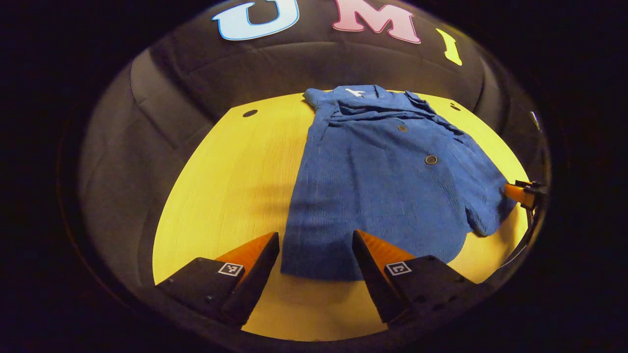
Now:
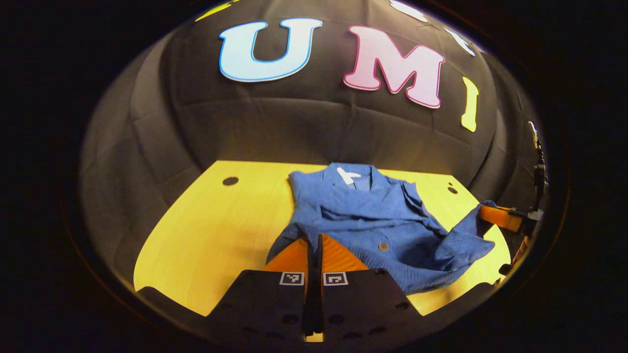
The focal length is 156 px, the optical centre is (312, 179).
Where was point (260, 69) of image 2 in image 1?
[258, 29]
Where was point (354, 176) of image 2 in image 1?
[361, 92]
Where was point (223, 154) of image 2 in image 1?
[237, 101]
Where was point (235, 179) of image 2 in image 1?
[254, 111]
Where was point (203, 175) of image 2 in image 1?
[224, 117]
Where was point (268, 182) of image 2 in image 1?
[284, 107]
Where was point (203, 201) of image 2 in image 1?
[231, 129]
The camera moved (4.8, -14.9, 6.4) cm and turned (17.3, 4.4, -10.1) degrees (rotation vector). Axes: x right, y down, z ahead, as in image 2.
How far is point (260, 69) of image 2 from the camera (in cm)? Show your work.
Match in image 1: (258, 29)
Lens distortion: too large to triangulate
Depth ≈ 36.0 cm
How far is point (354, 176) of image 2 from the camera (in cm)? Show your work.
Match in image 1: (361, 92)
Lens distortion: too large to triangulate
Depth ≈ 49.1 cm
